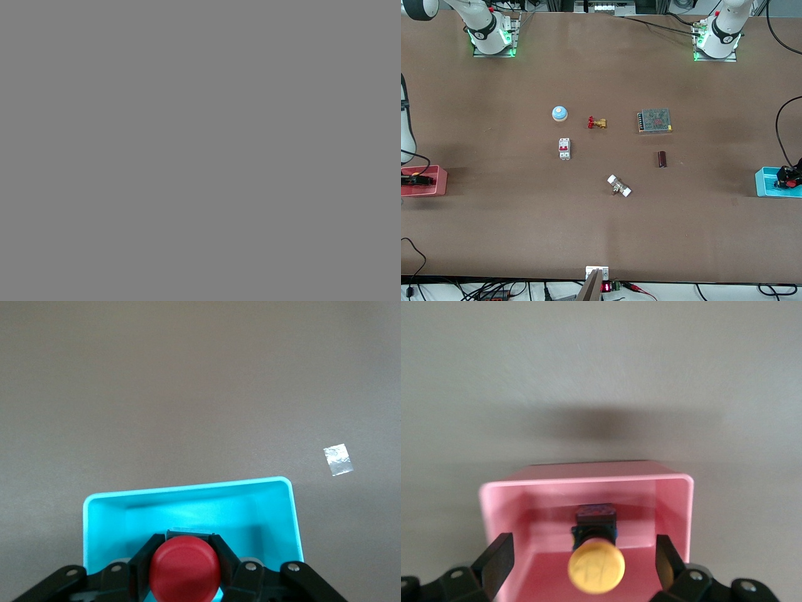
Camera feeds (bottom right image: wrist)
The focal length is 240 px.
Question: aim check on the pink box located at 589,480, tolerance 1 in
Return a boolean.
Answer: false

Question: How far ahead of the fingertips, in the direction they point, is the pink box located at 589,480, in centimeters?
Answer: approx. 1.4 cm

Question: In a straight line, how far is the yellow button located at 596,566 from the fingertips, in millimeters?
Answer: approx. 19 mm

